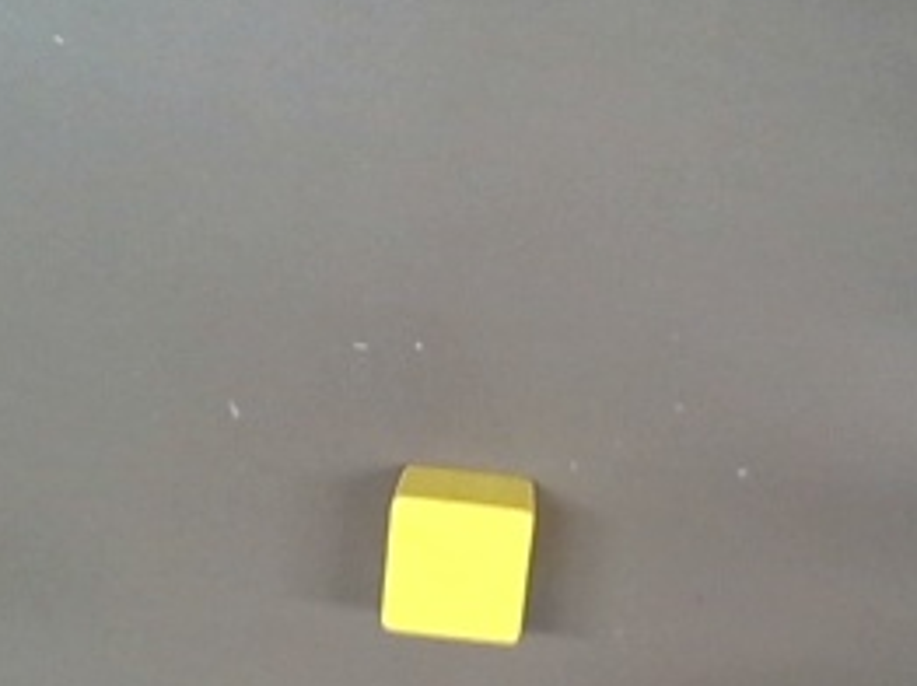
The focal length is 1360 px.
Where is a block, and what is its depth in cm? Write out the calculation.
Location: (460, 554)
Opposite edges: (448, 638), (469, 471)
Apparent size = √((469 − 448)² + (638 − 471)²) = 168 px
Physical size ≈ 6.2 cm
Distance from the camera = focal length × physical size ÷ apparent size = 1360 × 6.2 ÷ 168 = 50.2 cm
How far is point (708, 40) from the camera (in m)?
0.479
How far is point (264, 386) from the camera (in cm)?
51.1
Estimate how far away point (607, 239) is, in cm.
49.6
